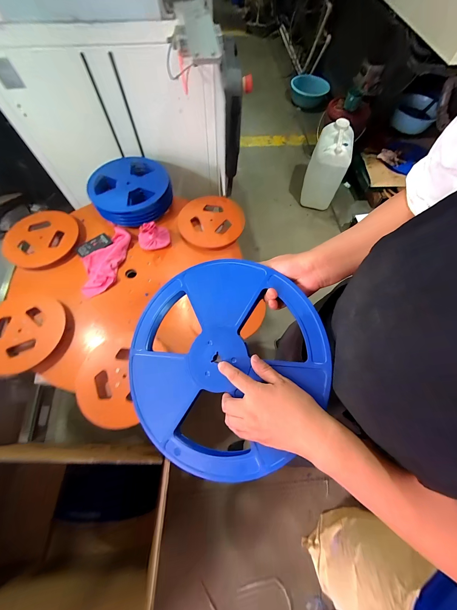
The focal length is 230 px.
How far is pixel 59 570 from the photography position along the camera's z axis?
0.759m

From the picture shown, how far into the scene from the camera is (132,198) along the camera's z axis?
921 mm

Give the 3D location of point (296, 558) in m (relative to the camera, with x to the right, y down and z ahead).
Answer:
(0.270, 1.008, 0.933)

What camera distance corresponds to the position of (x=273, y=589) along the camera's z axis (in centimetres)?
88.7

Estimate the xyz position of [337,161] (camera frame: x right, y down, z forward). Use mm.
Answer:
(607, -796, 1304)

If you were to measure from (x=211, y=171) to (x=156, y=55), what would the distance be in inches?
19.58

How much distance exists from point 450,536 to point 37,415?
143.4 cm

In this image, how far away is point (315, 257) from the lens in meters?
0.348

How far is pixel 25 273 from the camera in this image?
0.837 meters

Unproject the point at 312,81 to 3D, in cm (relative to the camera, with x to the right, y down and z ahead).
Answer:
(65.8, -175.6, 184.2)

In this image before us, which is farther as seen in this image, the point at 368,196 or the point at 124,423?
the point at 368,196

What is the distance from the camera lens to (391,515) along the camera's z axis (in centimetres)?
22.7

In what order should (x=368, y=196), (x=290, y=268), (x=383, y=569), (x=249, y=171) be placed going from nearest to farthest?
(x=290, y=268)
(x=383, y=569)
(x=368, y=196)
(x=249, y=171)

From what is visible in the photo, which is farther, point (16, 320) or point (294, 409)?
point (16, 320)

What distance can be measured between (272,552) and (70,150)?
1.877m

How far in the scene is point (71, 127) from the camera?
3.118 feet

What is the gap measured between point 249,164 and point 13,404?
1.970 metres

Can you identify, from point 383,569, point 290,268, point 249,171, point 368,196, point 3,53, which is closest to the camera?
point 290,268

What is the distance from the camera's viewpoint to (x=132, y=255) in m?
0.886

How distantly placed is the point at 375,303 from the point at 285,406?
0.152 m

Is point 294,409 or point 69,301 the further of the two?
point 69,301

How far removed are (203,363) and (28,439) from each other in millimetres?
1176

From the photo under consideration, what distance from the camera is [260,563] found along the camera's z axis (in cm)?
92.2
